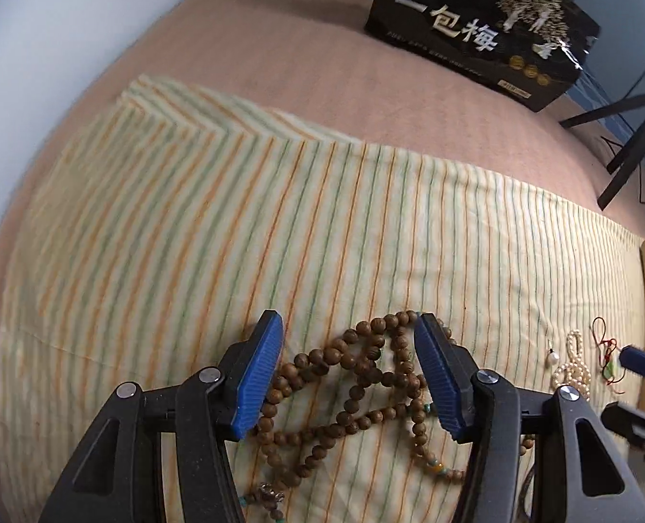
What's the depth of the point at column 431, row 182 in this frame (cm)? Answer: 17.0
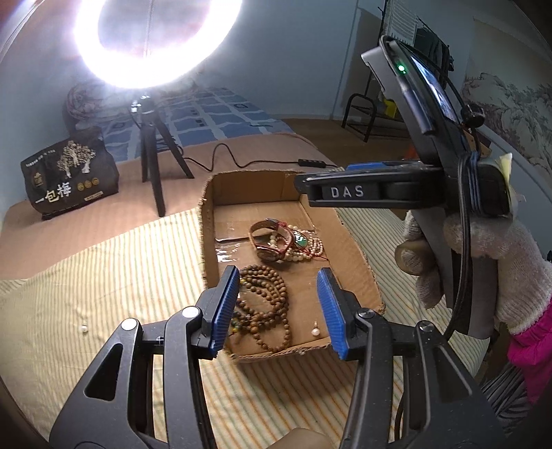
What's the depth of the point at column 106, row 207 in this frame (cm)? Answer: 32.1
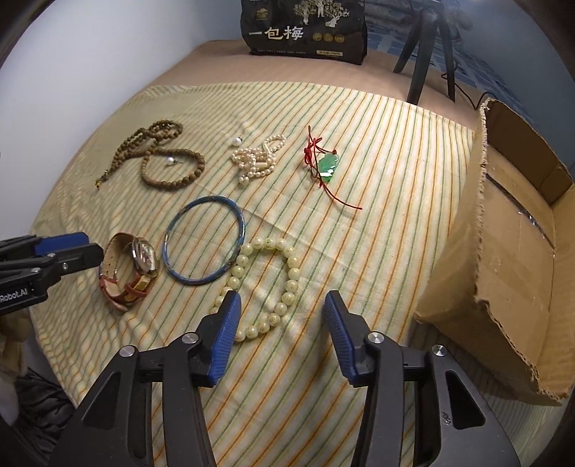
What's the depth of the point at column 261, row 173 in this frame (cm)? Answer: 17.1
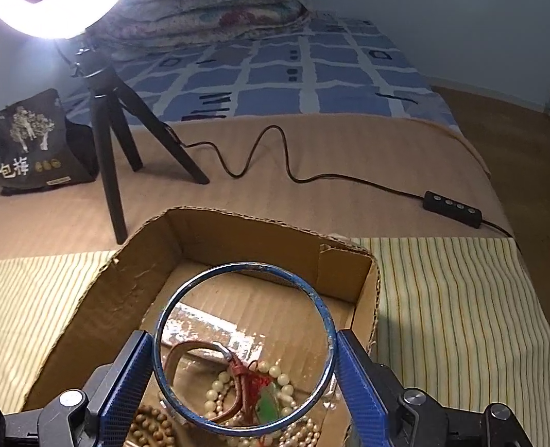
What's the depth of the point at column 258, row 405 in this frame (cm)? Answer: 17.3
